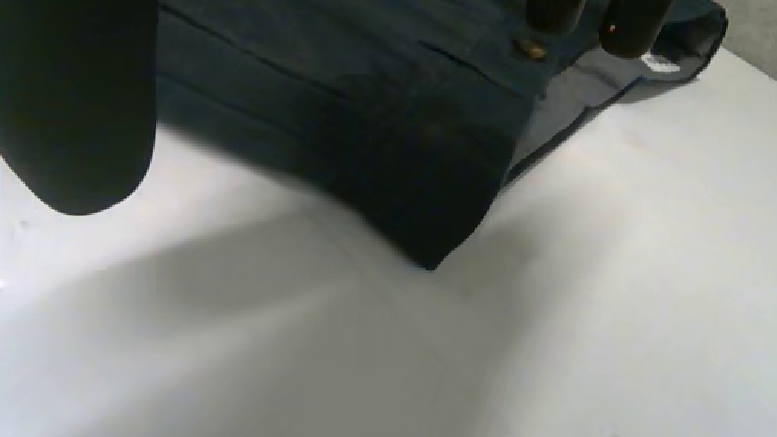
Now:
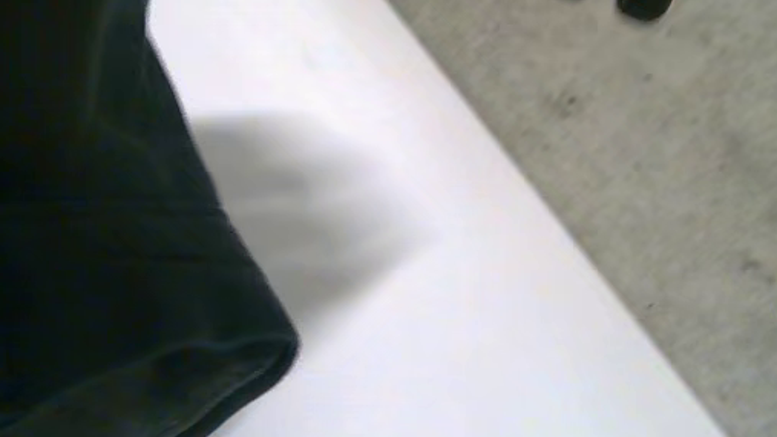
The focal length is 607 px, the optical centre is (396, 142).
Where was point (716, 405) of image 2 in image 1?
out of view
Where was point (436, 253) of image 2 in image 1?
[756, 170]
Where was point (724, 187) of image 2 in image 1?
out of view
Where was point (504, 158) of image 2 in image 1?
[776, 85]
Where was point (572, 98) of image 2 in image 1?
out of view
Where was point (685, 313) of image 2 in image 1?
out of view
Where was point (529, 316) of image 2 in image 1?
out of view
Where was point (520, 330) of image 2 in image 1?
out of view
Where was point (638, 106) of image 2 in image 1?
out of view
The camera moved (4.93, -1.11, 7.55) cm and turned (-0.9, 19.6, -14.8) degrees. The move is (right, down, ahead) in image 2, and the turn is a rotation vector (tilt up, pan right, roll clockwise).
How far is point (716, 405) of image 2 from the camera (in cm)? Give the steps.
Match in image 1: out of view, so can't triangulate
Depth ≈ 52.1 cm
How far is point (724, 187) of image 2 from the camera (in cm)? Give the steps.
Match in image 1: out of view, so can't triangulate
Depth ≈ 50.6 cm
